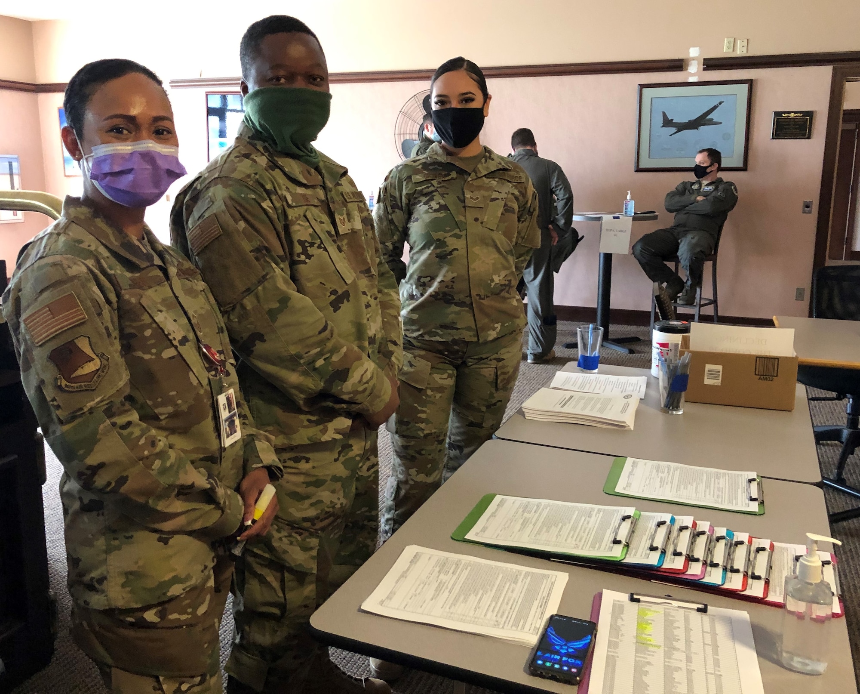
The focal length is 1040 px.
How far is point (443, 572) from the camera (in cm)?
159.6
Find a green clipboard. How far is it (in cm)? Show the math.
Location: (485, 504)
Edges: (457, 525), (626, 554)
Size in the image = sqrt((626 - 457)**2 + (554 - 525)**2) = 171 px
Actual size ~ 28.8 cm
Distance = focal length * actual size / size in the image = 1040 * 28.8 / 171 = 175.2 cm
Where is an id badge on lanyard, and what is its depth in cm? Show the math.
Location: (224, 402)
Edges: (209, 345), (234, 442)
Size in the image = sqrt((234 - 209)**2 + (442 - 345)**2) = 100 px
Actual size ~ 16.5 cm
Distance = focal length * actual size / size in the image = 1040 * 16.5 / 100 = 171.6 cm
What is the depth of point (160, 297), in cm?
163.0
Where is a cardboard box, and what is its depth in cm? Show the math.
Location: (741, 379)
Edges: (689, 372), (794, 387)
Size in the image = sqrt((794 - 689)**2 + (387 - 372)**2) = 106 px
Actual size ~ 24.2 cm
Distance = focal length * actual size / size in the image = 1040 * 24.2 / 106 = 237.4 cm
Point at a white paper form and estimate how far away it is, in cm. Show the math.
Location: (468, 593)
Edges: (376, 586), (559, 602)
Size in the image = sqrt((559 - 376)**2 + (602 - 586)**2) = 184 px
Actual size ~ 27.1 cm
Distance = focal length * actual size / size in the image = 1040 * 27.1 / 184 = 153.2 cm
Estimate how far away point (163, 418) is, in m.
1.616
